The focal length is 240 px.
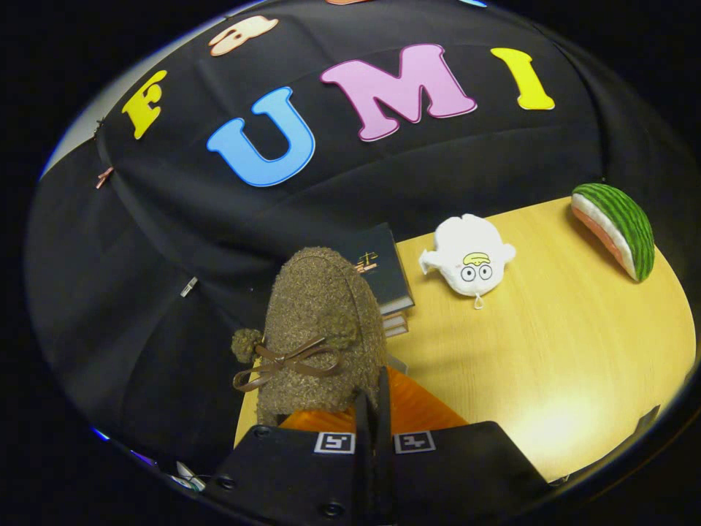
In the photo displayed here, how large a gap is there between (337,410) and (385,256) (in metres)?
0.41

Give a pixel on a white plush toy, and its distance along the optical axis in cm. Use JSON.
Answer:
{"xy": [469, 258], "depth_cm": 39.8}

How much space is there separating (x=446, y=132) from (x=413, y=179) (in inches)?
7.54

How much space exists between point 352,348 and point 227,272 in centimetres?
94.4

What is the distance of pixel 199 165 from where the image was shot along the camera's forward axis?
609 millimetres

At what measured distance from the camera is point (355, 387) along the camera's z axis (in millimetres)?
102

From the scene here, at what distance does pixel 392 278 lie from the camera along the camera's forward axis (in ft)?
1.41

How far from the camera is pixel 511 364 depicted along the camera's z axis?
0.959 ft

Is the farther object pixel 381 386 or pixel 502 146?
pixel 502 146

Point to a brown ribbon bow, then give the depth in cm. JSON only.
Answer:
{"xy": [289, 360], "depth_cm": 11.2}

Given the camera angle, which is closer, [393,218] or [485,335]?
[485,335]

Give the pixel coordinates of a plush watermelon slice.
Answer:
(617, 226)

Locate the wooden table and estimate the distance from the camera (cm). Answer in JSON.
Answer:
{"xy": [558, 365], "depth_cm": 23.5}

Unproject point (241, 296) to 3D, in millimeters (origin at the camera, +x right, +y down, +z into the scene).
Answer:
(-495, 168, 992)

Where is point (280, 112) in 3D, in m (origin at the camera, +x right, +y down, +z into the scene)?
(-0.203, -0.469, 0.507)

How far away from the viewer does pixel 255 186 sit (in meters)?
0.68

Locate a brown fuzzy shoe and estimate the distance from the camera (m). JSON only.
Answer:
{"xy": [321, 335], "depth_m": 0.119}

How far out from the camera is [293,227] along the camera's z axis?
78.0 centimetres

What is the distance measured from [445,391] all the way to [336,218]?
627mm

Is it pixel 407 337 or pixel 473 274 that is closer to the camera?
pixel 473 274

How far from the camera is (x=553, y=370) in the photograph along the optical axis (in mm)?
236

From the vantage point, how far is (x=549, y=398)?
205mm
